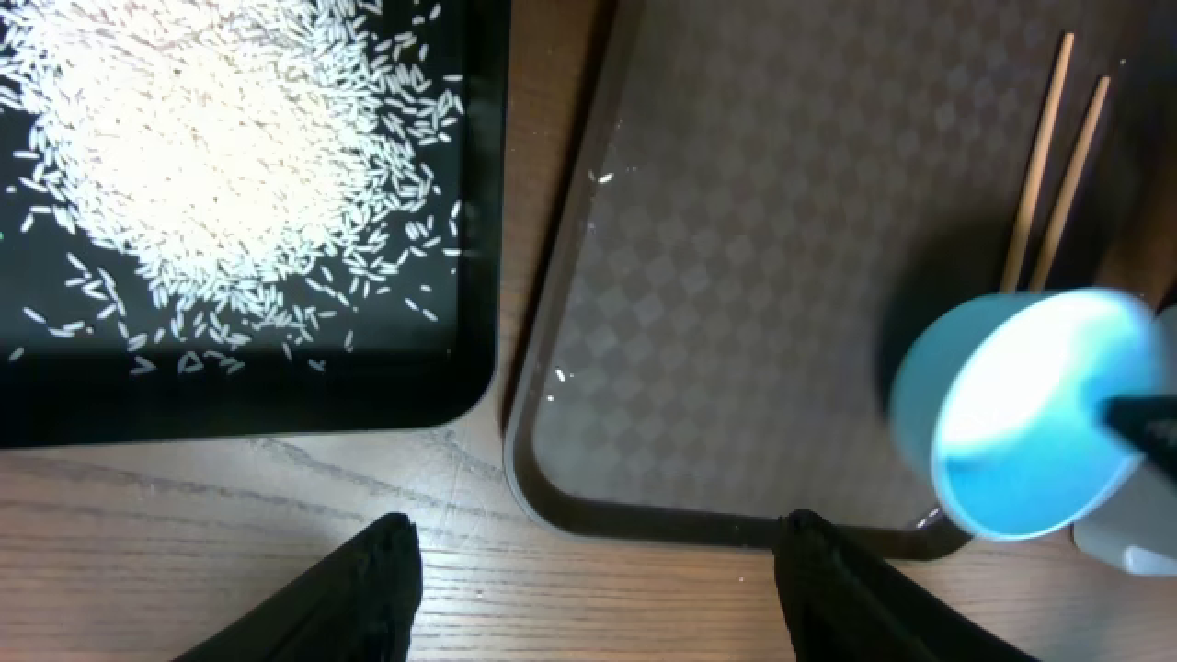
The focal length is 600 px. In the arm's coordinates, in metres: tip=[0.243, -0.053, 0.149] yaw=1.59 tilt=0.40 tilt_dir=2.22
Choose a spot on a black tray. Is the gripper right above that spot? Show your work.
Black tray: pixel (411, 383)
Going straight down, the gripper lands at: (468, 335)
Error right in the picture ≈ -0.022 m
Error up in the picture ≈ -0.019 m
Picture right, in the arm's axes = (cos(yaw), sin(yaw)) = (cos(1.59), sin(1.59)) = (-0.019, 1.000)
Picture up, in the arm's axes = (-sin(yaw), cos(yaw)) = (-1.000, -0.019)
Move = error right × picture right + error up × picture up = -0.022 × (-0.019, 1.000) + (-0.019) × (-1.000, -0.019) = (0.019, -0.022) m
Target = tip + move = (0.243, -0.053) + (0.019, -0.022) = (0.262, -0.075) m
Distance to move = √(0.019² + (-0.022)²) = 0.029 m
Lined up (within 0.02 m)? 0.029 ≥ 0.02, so no
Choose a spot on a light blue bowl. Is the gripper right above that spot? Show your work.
Light blue bowl: pixel (1012, 370)
Going straight down, the gripper lands at: (468, 335)
Error right in the picture ≈ 0.274 m
Error up in the picture ≈ -0.032 m
Picture right, in the arm's axes = (cos(yaw), sin(yaw)) = (cos(1.59), sin(1.59)) = (-0.019, 1.000)
Picture up, in the arm's axes = (-sin(yaw), cos(yaw)) = (-1.000, -0.019)
Move = error right × picture right + error up × picture up = 0.274 × (-0.019, 1.000) + (-0.032) × (-1.000, -0.019) = (0.027, 0.275) m
Target = tip + move = (0.243, -0.053) + (0.027, 0.275) = (0.270, 0.222) m
Distance to move = √(0.027² + 0.275²) = 0.276 m
Lined up (within 0.02 m)? 0.276 ≥ 0.02, so no
